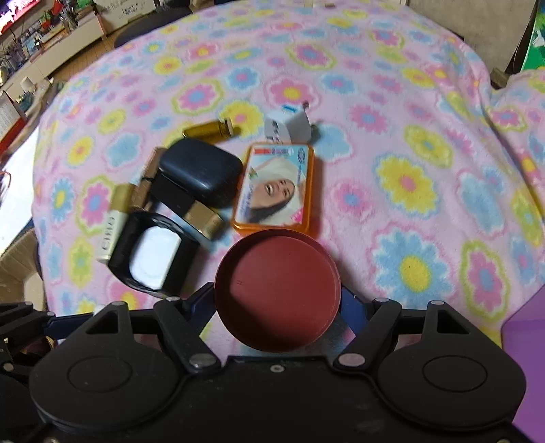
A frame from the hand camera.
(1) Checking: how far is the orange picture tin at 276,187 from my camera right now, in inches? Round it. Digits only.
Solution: 8
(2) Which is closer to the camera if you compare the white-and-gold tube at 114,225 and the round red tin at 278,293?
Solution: round red tin
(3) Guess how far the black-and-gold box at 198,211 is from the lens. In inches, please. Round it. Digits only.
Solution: 8
